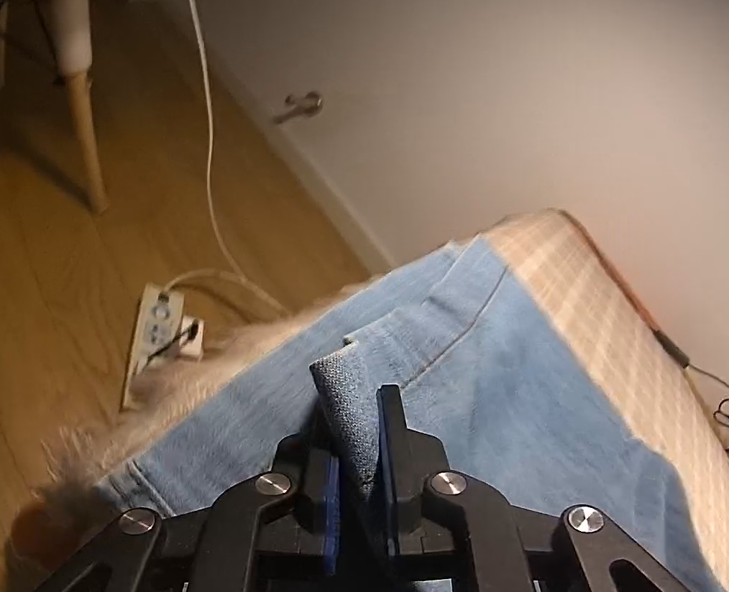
From where this photo was taken, how far away is the surface at [633, 136]? Reply in plain English.
The surface at [633, 136] lies at roughly 47.9cm from the camera.
Could you estimate how much farther the surface at [511, 72] is from the camera than the surface at [80, 409]? Reply in plain English.
Seen from the camera, the surface at [511, 72] lies further off than the surface at [80, 409] by about 13.9cm.
Is the surface at [456, 492] less than 20cm away from where the picture was taken?
yes
